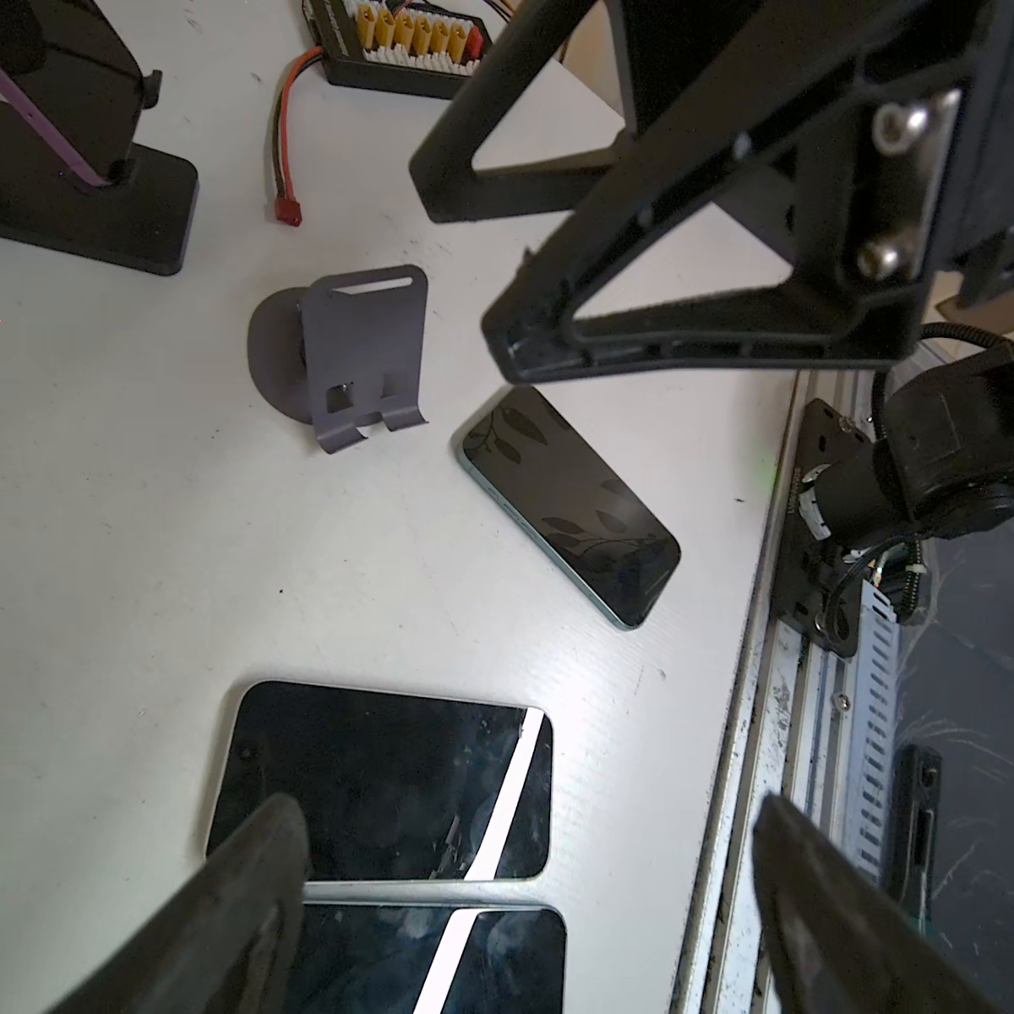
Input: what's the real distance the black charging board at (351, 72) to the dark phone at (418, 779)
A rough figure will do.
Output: 41 cm.
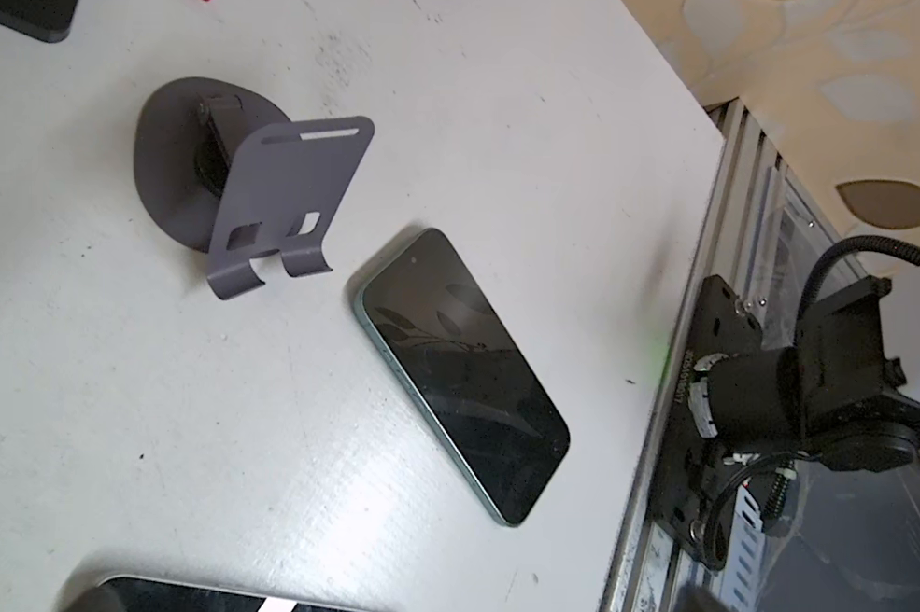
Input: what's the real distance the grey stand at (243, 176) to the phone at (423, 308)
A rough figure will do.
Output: 13 cm.
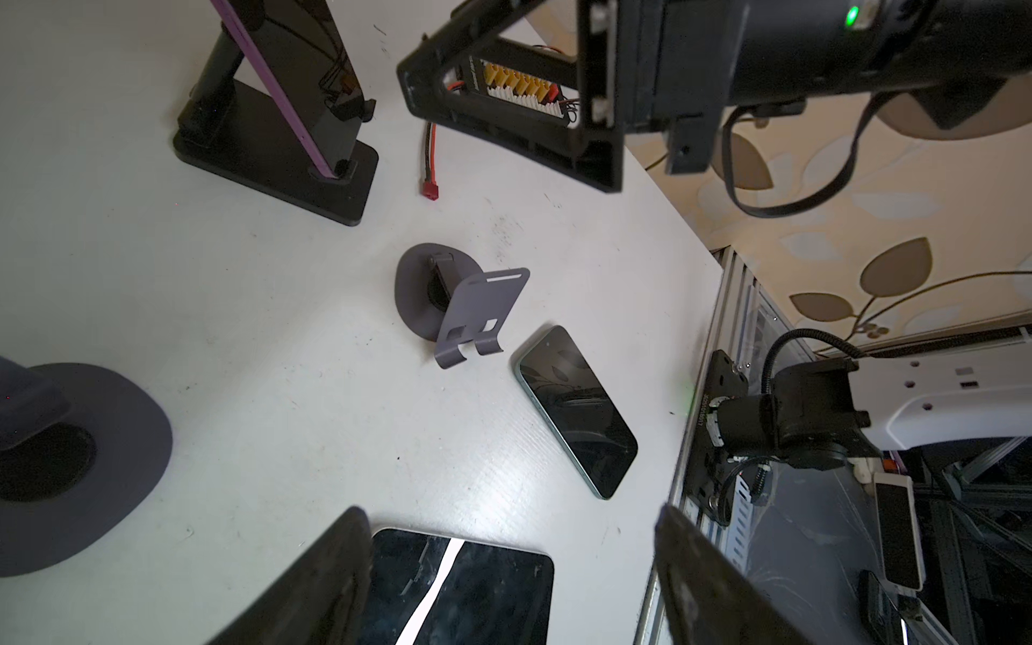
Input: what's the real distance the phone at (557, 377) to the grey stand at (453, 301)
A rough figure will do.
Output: 14 cm.
